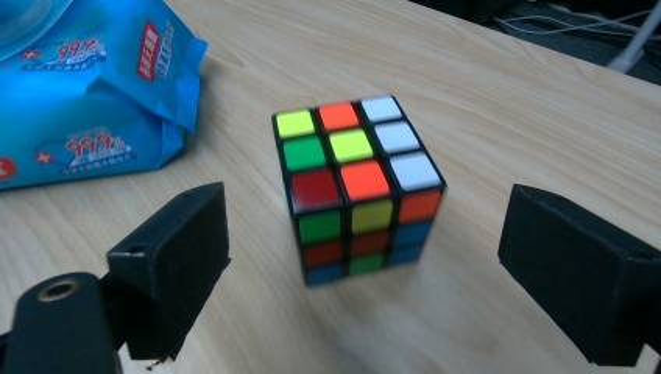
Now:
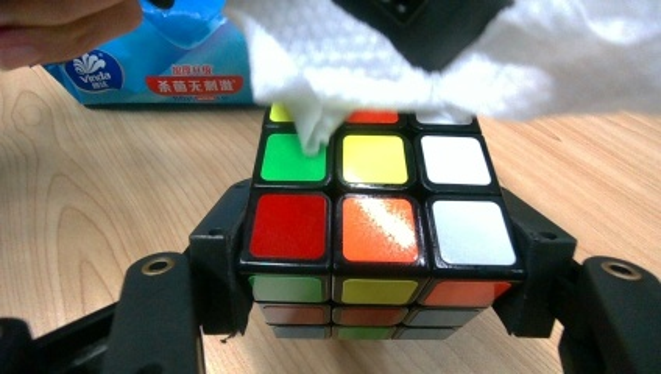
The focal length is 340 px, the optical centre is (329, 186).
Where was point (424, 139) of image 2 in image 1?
moved
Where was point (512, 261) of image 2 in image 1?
moved
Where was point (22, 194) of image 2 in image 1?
out of view
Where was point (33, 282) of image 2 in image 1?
out of view
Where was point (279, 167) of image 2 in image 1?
moved
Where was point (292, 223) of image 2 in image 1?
moved
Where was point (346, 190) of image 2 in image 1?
moved
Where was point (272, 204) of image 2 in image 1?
moved
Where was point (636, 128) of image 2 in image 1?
[520, 145]
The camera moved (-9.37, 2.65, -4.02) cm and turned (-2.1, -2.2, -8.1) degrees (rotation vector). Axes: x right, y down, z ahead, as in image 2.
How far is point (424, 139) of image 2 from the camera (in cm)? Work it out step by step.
Match in image 1: it moved, so can't triangulate
Estimated depth ≈ 8.3 cm
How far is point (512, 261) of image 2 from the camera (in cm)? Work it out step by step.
Match in image 1: it moved, so can't triangulate
Estimated depth ≈ 6.8 cm
